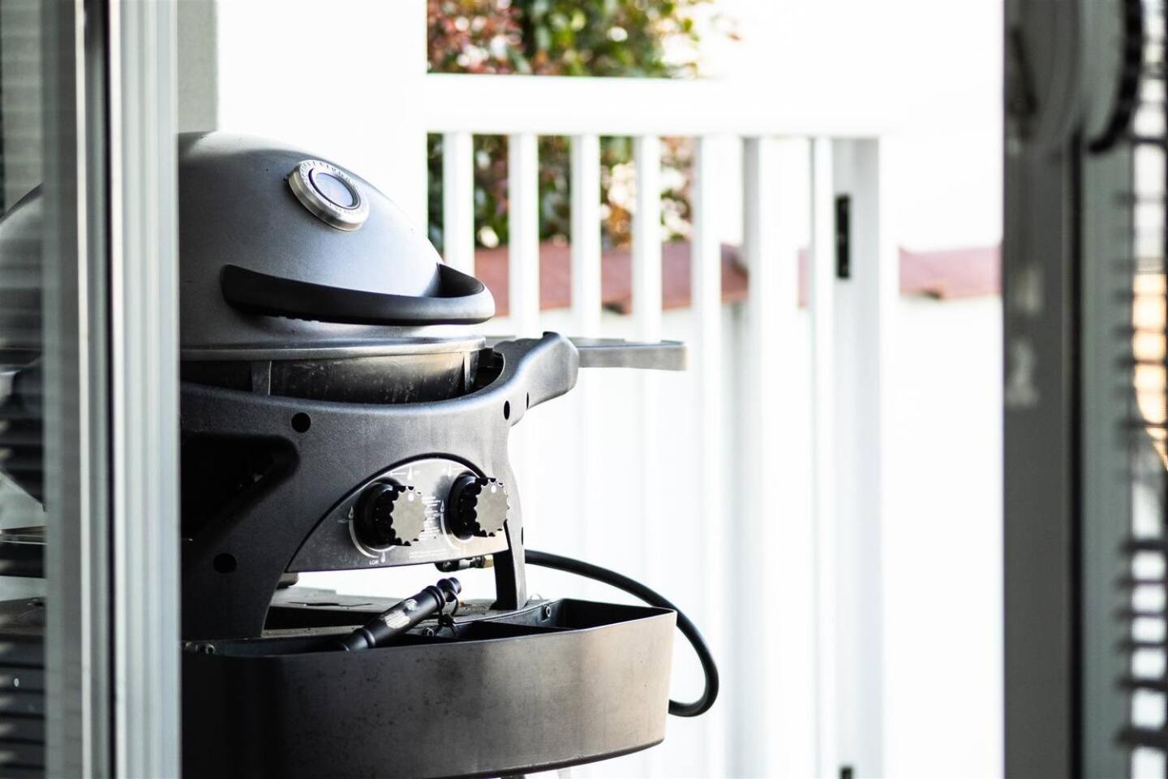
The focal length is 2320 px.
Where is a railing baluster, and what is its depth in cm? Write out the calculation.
Pixel: (586, 314)
Endpoints: (586, 135), (589, 556)
Size in pixels = √((589 − 586)² + (556 − 135)²) = 421 px
Actual size ≈ 61.7 cm
Depth = focal length × actual size / size in pixels = 2320 × 61.7 / 421 = 340.0 cm
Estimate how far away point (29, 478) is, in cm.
193.2
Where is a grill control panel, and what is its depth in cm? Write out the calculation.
Pixel: (411, 518)
Endpoints: (292, 561), (509, 497)
Size in pixels = √((509 − 292)² + (561 − 497)²) = 226 px
Actual size ≈ 20.9 cm
Depth = focal length × actual size / size in pixels = 2320 × 20.9 / 226 = 214.5 cm
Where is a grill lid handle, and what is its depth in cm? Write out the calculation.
Pixel: (358, 302)
Endpoints: (225, 294), (493, 306)
Size in pixels = √((493 − 225)² + (306 − 294)²) = 268 px
Actual size ≈ 24.7 cm
Depth = focal length × actual size / size in pixels = 2320 × 24.7 / 268 = 213.8 cm
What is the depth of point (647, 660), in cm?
219.9
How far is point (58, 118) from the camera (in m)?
1.903
